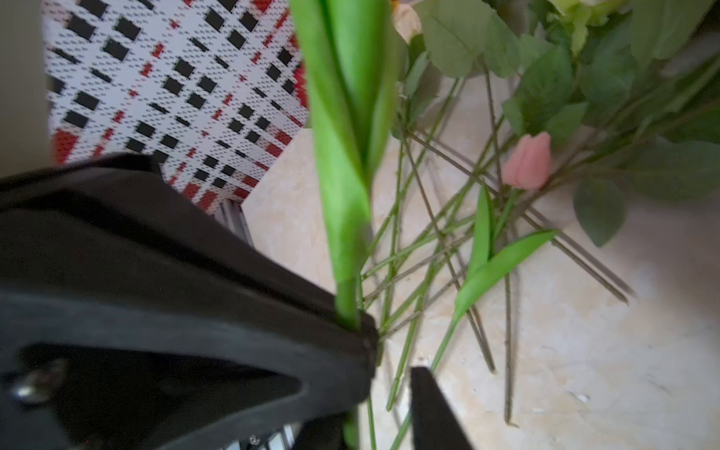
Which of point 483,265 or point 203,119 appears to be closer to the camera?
point 483,265

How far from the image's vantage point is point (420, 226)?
0.319 m

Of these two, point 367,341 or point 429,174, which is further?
point 429,174

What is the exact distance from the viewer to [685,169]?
18.5 cm

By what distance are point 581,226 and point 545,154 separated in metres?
0.066

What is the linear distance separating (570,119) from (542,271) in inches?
4.91

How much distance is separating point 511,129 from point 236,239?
29.6 cm

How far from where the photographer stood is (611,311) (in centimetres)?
20.3

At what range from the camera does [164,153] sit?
495mm

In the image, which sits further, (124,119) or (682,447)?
(124,119)

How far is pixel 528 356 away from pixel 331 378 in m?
0.225

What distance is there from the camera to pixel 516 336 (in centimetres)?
23.6

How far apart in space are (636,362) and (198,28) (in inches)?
23.13

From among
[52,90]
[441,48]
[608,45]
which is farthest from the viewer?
[52,90]

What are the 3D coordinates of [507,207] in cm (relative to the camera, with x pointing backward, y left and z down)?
(-24.1, -12.7, -1.4)

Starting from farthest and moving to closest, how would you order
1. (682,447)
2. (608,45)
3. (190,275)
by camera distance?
(608,45), (682,447), (190,275)

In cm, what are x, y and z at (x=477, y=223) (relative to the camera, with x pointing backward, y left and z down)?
(-25.0, -10.5, -0.1)

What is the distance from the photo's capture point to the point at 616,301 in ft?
0.666

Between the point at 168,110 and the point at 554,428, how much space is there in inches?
23.35

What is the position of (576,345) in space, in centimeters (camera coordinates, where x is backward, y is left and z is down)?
(-21.0, -16.6, 8.6)

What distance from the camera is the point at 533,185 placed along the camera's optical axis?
0.743 feet

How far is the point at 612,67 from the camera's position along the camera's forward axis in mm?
232

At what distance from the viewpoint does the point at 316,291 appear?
77 mm
